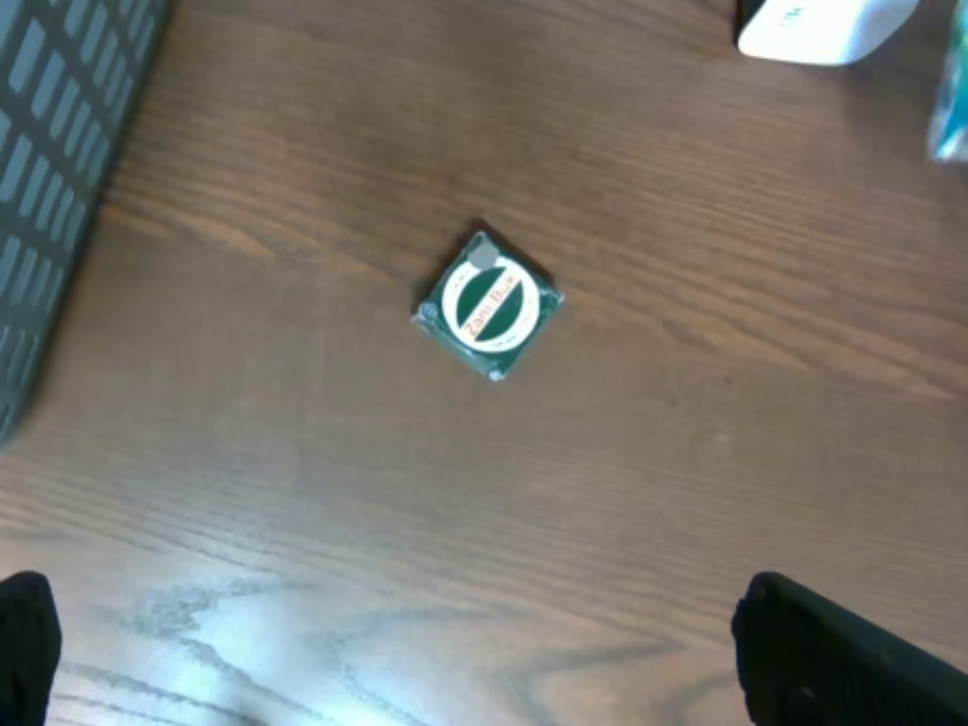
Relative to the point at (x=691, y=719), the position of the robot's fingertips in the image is higher.
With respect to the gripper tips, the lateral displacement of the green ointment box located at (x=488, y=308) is 2.2 inches to the right.
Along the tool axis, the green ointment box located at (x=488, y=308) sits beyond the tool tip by 12.1 inches.
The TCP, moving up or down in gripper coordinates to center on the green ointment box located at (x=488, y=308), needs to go 3.0 inches down.
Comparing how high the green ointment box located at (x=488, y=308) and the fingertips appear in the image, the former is higher.
